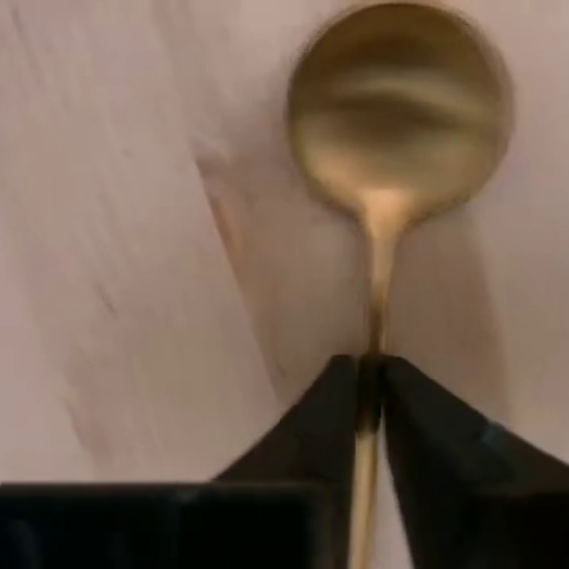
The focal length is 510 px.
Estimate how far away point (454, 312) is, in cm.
10.1
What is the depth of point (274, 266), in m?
0.100
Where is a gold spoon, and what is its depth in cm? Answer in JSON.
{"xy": [402, 89], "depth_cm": 8.6}
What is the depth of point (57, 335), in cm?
10.7
